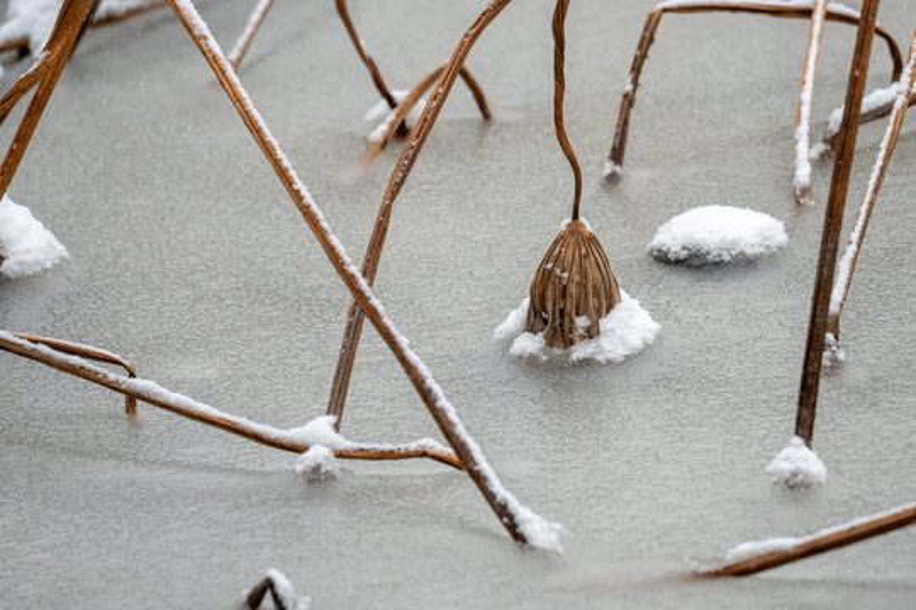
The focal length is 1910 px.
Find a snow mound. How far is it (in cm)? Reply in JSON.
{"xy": [599, 349], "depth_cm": 134.7}
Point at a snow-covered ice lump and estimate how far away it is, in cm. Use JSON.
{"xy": [718, 236], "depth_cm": 145.5}
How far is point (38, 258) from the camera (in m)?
1.54
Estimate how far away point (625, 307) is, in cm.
137.4
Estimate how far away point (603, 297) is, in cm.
135.1
